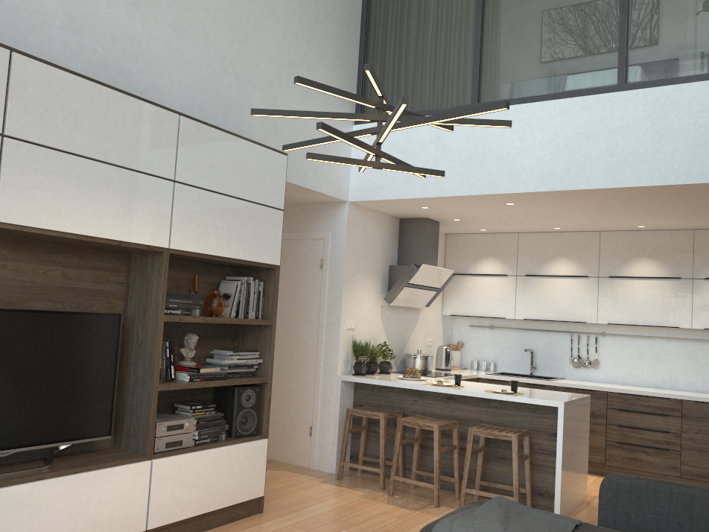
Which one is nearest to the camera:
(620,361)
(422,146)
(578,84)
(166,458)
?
(166,458)

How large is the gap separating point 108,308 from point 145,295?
0.75 feet

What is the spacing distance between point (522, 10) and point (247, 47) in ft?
7.25

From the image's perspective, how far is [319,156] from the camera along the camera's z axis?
266 cm

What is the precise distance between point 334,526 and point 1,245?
2.63 m

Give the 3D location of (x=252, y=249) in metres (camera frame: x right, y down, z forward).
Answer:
(-0.67, -0.11, 4.37)

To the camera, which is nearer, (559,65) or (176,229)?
(176,229)

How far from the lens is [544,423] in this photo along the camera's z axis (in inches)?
198

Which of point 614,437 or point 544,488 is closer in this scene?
point 544,488

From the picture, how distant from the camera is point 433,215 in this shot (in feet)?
21.1

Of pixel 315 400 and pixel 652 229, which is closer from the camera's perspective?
pixel 315 400

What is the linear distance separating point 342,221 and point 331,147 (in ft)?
2.20

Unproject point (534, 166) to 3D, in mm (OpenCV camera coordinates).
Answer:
(1373, -759, 5043)

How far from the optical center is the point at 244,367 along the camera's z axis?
4446 millimetres

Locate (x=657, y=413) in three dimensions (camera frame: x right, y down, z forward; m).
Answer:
(2.79, 1.35, 6.05)

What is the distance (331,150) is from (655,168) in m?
2.57

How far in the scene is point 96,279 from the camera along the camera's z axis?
12.3ft

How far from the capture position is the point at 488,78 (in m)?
5.37

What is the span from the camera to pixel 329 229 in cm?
603

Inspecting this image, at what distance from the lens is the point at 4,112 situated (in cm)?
299

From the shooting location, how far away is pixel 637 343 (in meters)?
6.75

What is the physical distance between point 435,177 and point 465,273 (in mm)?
2251

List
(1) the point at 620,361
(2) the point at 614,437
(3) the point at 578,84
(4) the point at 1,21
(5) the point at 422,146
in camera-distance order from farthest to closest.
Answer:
(1) the point at 620,361 → (2) the point at 614,437 → (5) the point at 422,146 → (3) the point at 578,84 → (4) the point at 1,21
